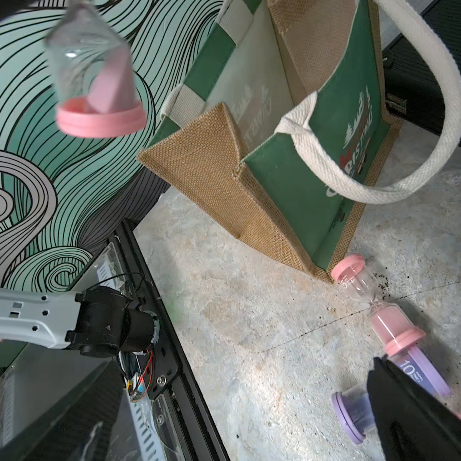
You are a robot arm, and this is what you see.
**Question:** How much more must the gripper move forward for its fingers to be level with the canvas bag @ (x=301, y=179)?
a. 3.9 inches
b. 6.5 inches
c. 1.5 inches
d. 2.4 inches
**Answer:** b. 6.5 inches

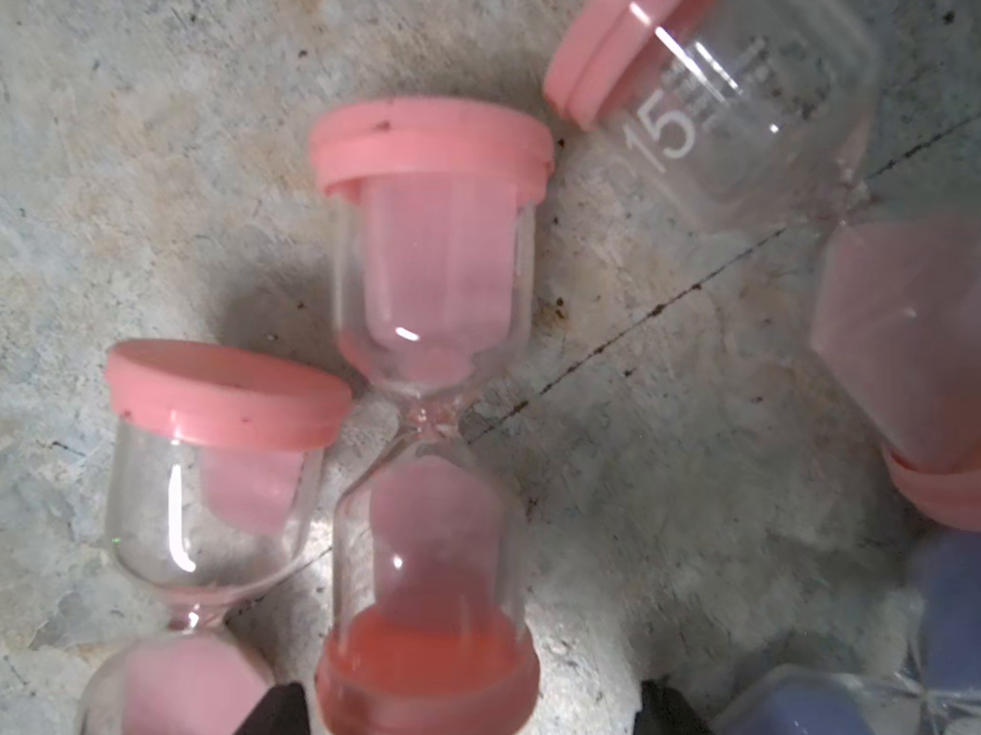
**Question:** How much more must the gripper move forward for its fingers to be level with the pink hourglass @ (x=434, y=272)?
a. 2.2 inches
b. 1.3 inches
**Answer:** b. 1.3 inches

